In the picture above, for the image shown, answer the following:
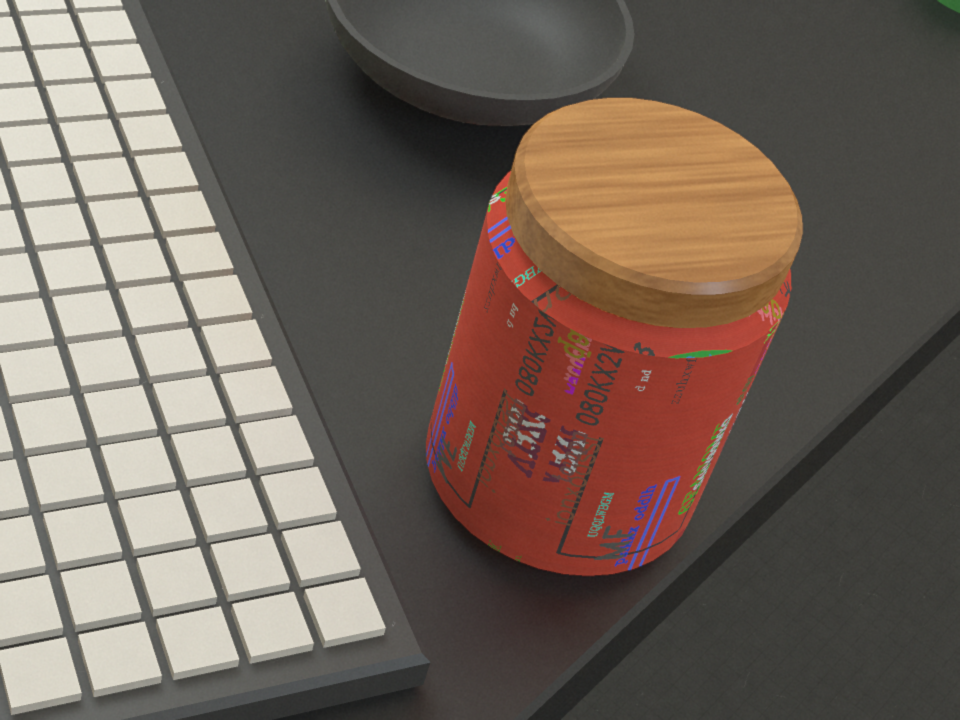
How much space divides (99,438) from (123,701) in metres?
0.08

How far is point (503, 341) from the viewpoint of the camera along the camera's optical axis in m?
0.43

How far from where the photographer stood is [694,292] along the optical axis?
1.314ft

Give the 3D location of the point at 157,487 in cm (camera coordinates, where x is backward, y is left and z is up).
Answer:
(-44.8, 8.4, -3.3)

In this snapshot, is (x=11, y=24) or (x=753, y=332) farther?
(x=11, y=24)

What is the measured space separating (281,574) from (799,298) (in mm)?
227

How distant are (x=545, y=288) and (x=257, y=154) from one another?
192 mm

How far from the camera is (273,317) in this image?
0.50 metres

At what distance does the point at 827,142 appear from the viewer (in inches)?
25.55

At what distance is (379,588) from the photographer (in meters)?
0.44

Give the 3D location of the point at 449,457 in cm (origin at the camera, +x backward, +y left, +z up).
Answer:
(-46.9, 0.8, -2.6)

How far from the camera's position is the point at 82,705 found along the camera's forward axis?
15.80 inches

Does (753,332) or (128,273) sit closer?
(753,332)

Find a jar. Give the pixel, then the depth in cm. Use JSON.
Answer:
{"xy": [609, 333], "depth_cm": 40.9}

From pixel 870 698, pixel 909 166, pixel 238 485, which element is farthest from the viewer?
pixel 870 698

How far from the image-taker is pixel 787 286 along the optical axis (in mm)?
436

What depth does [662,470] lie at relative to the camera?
44.3 centimetres

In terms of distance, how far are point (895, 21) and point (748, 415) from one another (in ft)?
0.85
